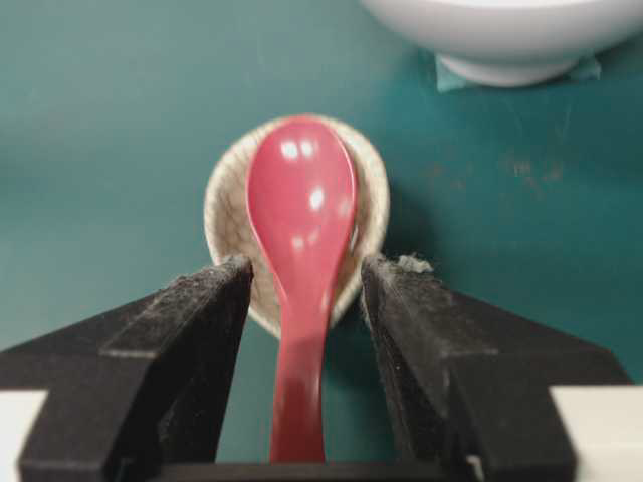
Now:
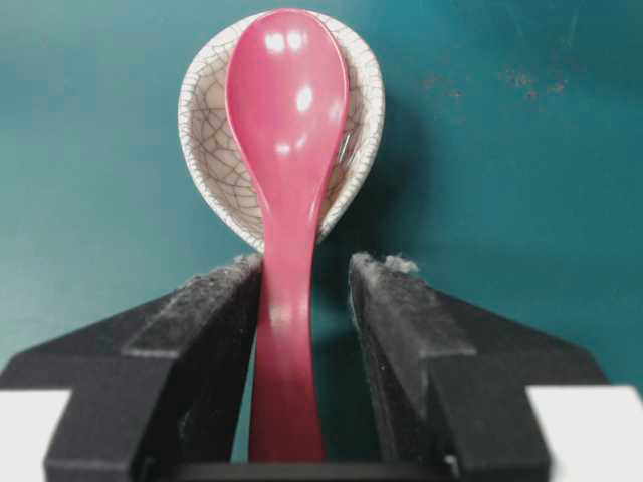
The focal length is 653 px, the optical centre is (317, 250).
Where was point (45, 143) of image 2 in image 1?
[87, 242]
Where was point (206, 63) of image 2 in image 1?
[230, 168]
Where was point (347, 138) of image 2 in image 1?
[356, 228]
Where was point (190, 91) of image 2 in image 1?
[215, 193]
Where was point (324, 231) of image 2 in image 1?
[335, 315]
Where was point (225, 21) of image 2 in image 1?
[248, 127]
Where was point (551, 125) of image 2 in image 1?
[549, 208]
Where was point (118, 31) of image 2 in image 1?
[153, 140]
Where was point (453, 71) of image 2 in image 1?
[456, 163]
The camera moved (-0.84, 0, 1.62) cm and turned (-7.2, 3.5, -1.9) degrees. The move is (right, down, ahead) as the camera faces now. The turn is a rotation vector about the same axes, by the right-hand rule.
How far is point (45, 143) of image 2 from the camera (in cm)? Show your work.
In image 1: (87, 242)
Lens distortion: small
Corrected for the turn = (87, 242) rotated by (7.2, -3.5, 1.9) degrees = (40, 150)
Shift in y = 150 − 143 = 7 px, too small to triangulate
Depth by eye ≈ 22.8 cm
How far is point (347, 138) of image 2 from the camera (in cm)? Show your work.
In image 1: (356, 228)
Lens distortion: small
Corrected for the turn = (356, 228) rotated by (7.2, -3.5, 1.9) degrees = (318, 146)
Shift in x = 318 − 347 = -29 px
Pixels from centre = 318 − 317 = 1 px
Depth = (focal length × move right − pixels from centre × move ahead) ÷ shift = (653 × (-0.84) − 1 × 1.62) ÷ (-29) = (-548.52 − 1.62) ÷ (-29) = -550.14 ÷ (-29) = 19.0 cm
